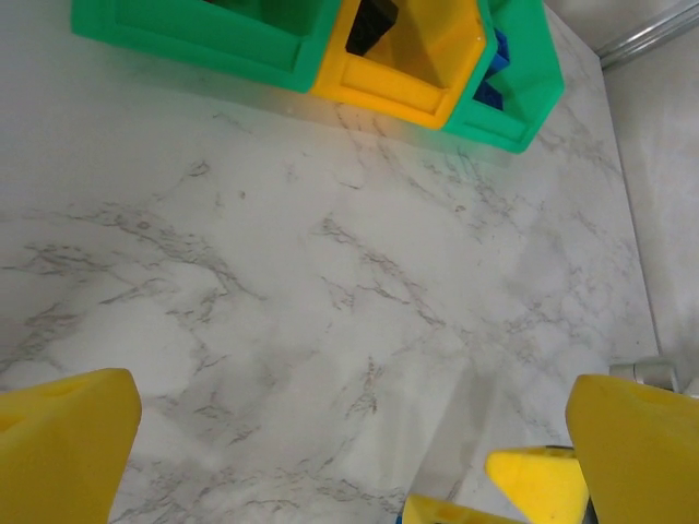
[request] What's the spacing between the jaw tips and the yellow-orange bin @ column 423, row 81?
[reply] 0.255 m.
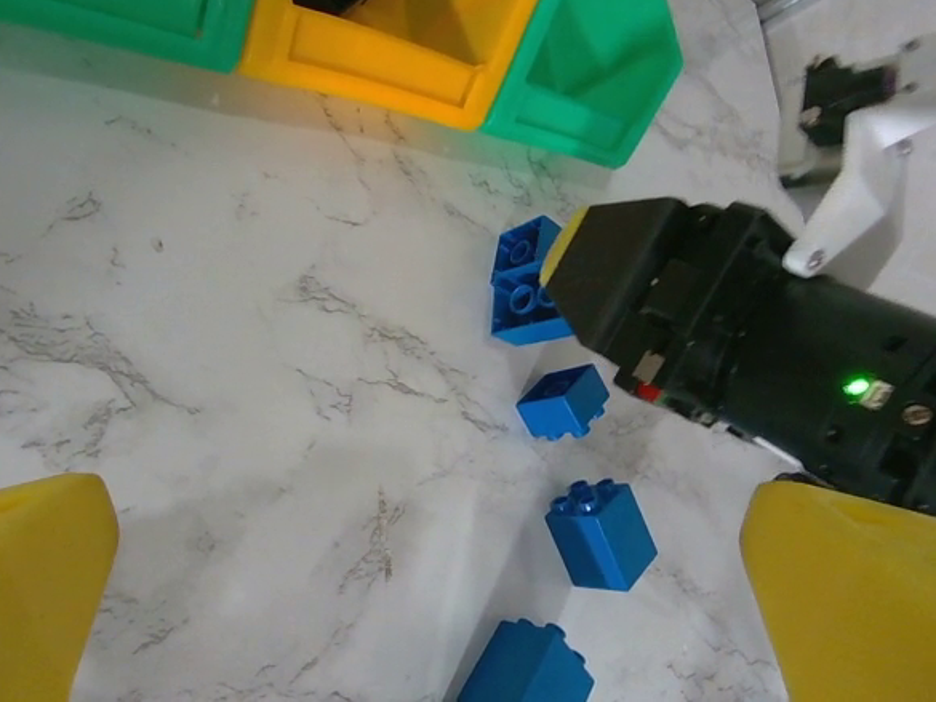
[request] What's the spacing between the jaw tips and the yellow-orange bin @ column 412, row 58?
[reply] 0.214 m.
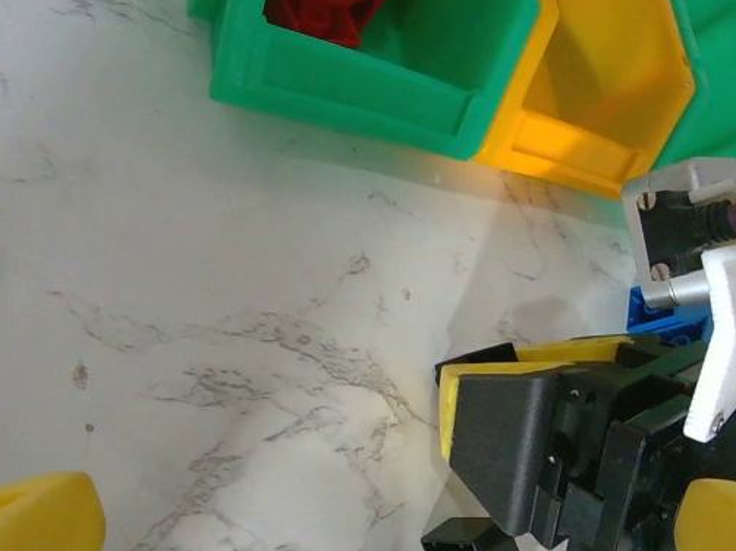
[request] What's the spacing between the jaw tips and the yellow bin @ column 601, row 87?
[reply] 0.321 m.
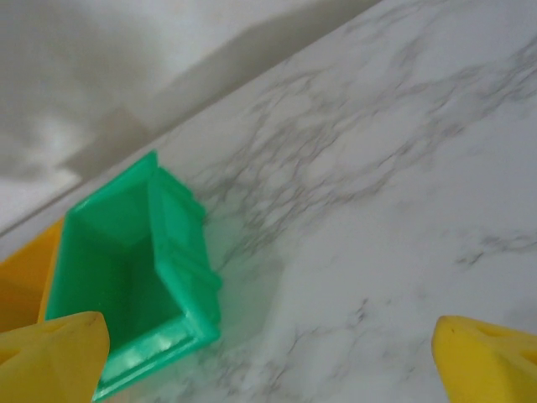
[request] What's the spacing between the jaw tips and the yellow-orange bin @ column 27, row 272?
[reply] 0.391 m.
